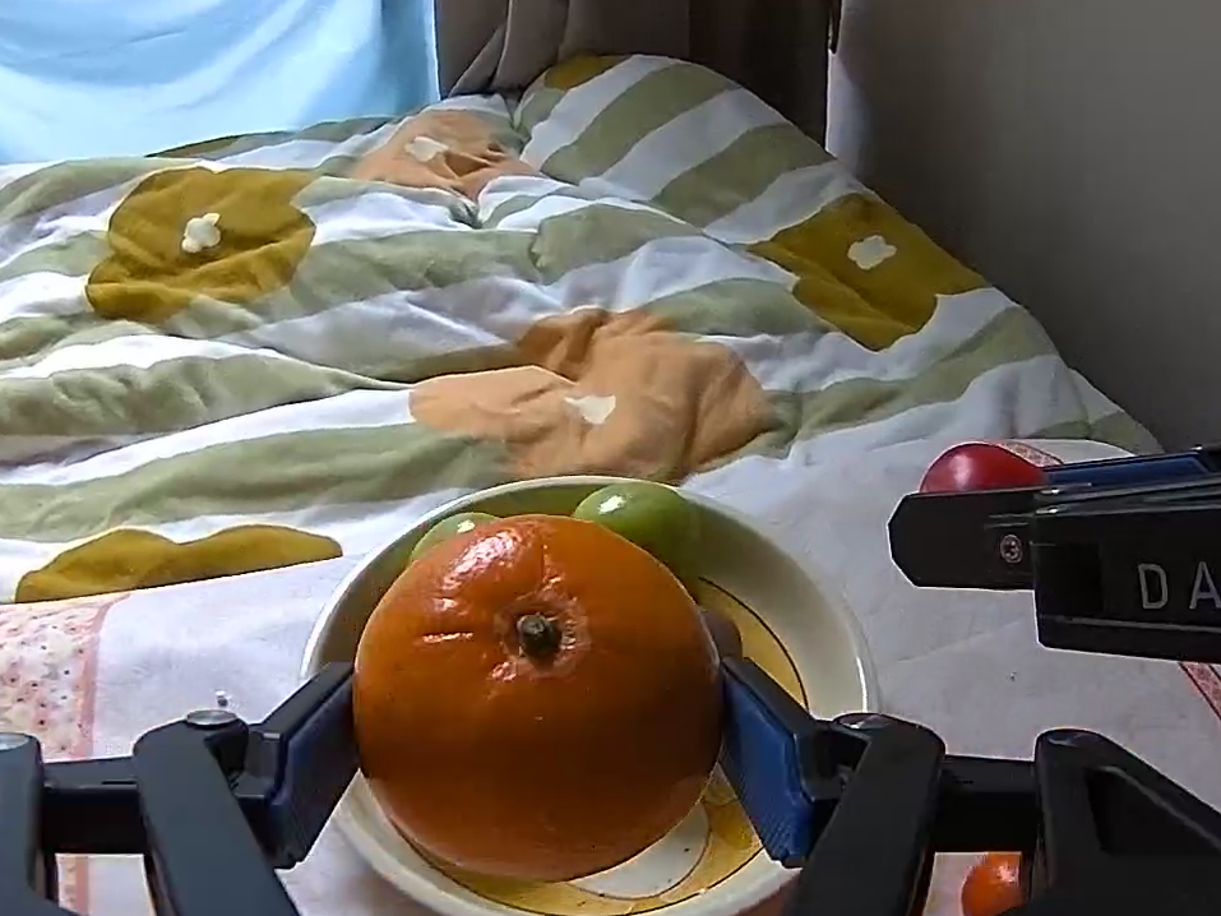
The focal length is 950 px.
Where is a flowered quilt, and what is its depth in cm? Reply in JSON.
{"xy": [225, 355], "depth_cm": 81.9}
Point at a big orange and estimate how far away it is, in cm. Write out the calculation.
Position in the image: (537, 671)
Edges: (354, 697), (721, 697)
Apparent span = 721 - 354 = 367 px
True span: about 5.1 cm
Depth = focal length * true span / apparent span = 950 * 5.1 / 367 = 13.2 cm
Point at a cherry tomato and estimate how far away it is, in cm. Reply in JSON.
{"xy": [990, 889], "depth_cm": 25.7}
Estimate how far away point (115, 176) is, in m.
1.021
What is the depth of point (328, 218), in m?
0.910
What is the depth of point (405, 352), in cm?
82.7
